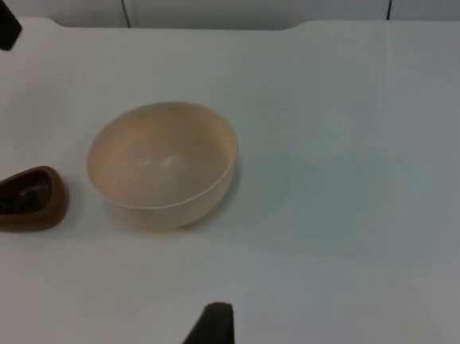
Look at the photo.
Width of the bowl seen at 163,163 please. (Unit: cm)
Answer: 14.0
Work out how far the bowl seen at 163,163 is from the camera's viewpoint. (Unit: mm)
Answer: 543
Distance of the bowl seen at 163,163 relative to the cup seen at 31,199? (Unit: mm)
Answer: 142
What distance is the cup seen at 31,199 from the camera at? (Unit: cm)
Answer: 51.4
